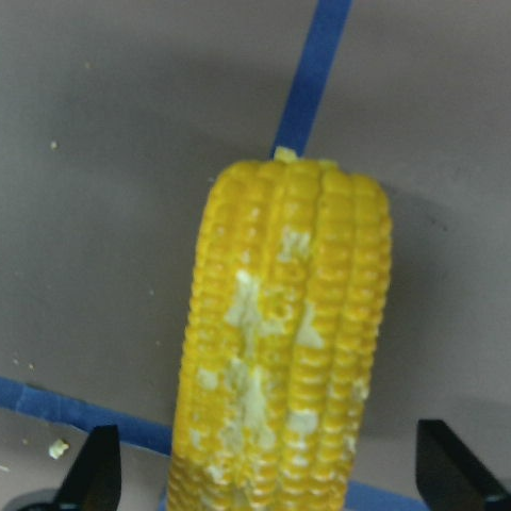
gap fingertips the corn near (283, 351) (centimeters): 5.9
